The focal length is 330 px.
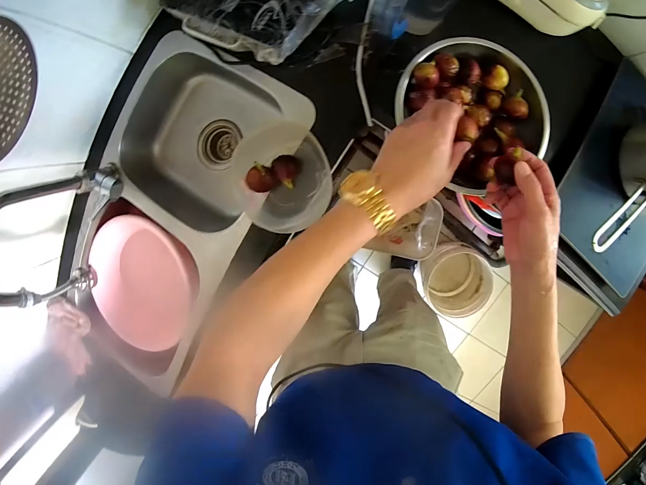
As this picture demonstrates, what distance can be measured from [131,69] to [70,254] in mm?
443

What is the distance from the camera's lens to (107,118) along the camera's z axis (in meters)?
0.546

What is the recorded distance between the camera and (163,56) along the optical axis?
0.514m

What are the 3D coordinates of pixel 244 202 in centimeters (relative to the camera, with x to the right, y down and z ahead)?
(-12.5, -6.4, 52.1)

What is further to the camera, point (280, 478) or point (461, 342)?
point (461, 342)

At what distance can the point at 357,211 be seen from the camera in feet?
1.110

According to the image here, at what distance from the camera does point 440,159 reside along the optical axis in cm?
33.3

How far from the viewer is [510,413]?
356 millimetres

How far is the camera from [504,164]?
1.100 ft

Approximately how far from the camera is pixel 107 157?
0.575 m

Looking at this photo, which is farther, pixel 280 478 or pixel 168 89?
pixel 168 89

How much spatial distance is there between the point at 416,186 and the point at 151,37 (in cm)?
59.0

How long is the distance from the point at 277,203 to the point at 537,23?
0.565 m

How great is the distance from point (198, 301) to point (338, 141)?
0.406 metres

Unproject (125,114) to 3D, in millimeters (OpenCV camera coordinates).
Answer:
(-404, -256, 548)

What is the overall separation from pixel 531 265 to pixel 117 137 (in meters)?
0.744

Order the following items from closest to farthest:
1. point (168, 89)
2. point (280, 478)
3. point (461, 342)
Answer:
point (280, 478) → point (168, 89) → point (461, 342)

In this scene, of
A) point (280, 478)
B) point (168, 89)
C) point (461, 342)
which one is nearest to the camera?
point (280, 478)

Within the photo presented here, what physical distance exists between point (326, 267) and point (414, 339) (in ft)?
1.145

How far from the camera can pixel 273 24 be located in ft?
1.401

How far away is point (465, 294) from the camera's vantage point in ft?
4.363

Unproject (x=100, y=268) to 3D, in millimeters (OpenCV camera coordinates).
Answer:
(-535, 57, 665)
